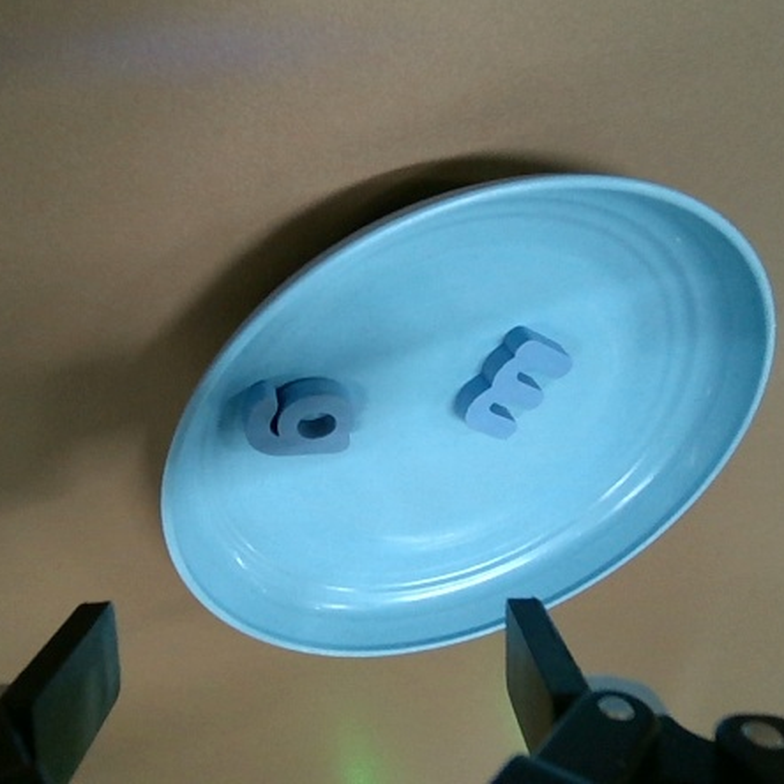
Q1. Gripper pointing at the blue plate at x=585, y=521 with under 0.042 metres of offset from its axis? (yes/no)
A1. No

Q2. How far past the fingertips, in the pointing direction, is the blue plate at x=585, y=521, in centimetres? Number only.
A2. 9.9

